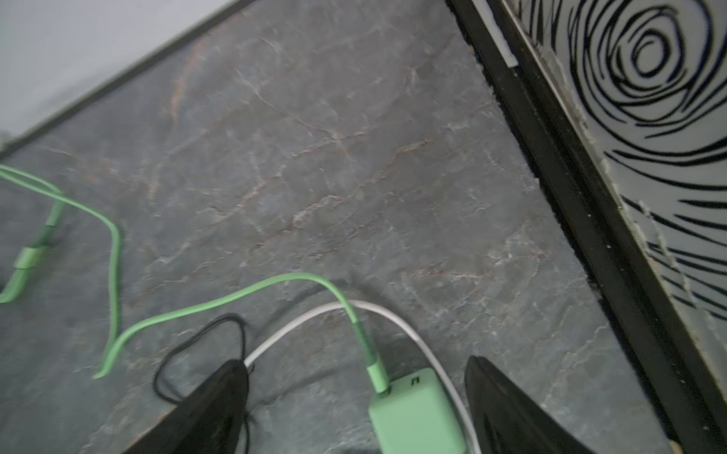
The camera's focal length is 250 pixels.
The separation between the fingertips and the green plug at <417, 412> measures 6 centimetres.
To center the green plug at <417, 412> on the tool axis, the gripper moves 3 centimetres to the right and 5 centimetres down.
